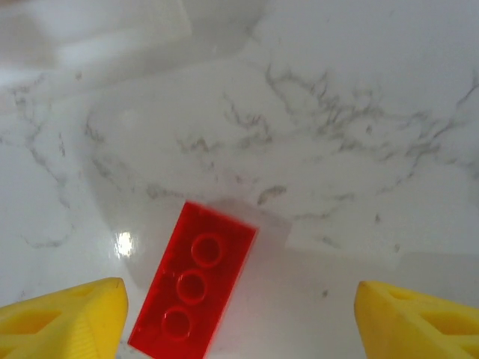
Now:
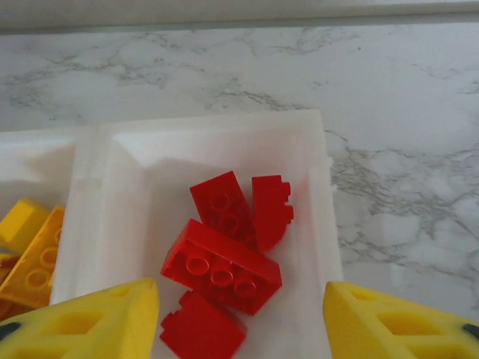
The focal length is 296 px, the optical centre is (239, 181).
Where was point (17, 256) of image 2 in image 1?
out of view
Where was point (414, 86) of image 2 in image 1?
out of view
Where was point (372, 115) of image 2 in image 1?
out of view
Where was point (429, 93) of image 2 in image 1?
out of view
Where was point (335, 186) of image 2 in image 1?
out of view
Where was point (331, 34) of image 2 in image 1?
out of view
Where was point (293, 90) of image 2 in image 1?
out of view
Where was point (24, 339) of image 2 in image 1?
on the gripper
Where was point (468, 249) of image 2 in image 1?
out of view
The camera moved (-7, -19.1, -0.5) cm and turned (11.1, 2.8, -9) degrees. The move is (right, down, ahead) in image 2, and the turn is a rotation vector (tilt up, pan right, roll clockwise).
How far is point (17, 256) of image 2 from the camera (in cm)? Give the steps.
Match in image 1: out of view, so can't triangulate
Depth by eye ≈ 19.6 cm
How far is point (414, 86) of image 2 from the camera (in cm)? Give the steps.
Match in image 1: out of view, so can't triangulate
Depth by eye ≈ 24.2 cm
